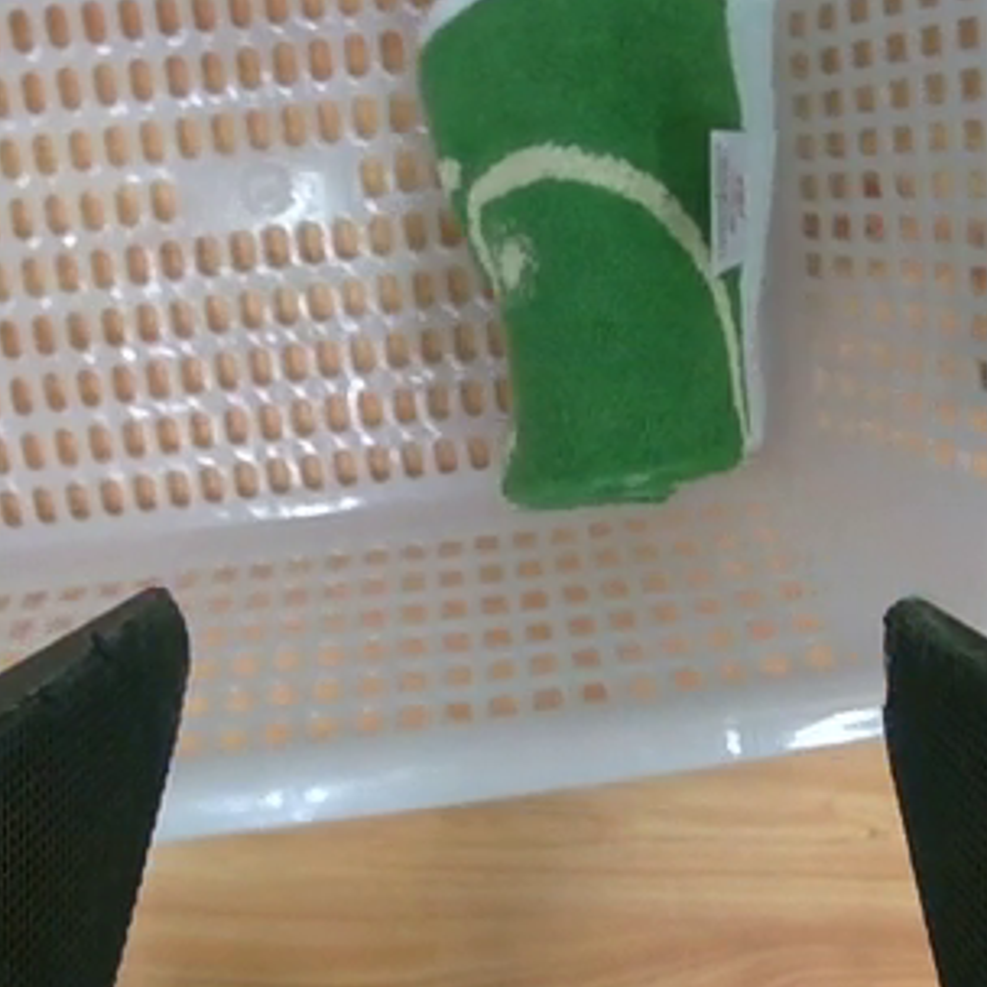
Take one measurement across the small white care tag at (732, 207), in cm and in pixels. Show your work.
True size ~ 3.0 cm
Opposite edges: (732, 134), (732, 271)
Size in pixels = 271 - 134 = 137 px
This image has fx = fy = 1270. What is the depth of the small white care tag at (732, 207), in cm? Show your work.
Distance = focal length * true size / size in pixels = 1270 * 3.0 / 137 = 27.8 cm
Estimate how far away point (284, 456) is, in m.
0.363
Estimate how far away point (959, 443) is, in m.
0.269
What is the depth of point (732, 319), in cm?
28.2
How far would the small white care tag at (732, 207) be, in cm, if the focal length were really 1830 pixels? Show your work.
Distance = focal length * true size / size in pixels = 1830 * 3.0 / 137 = 40.1 cm
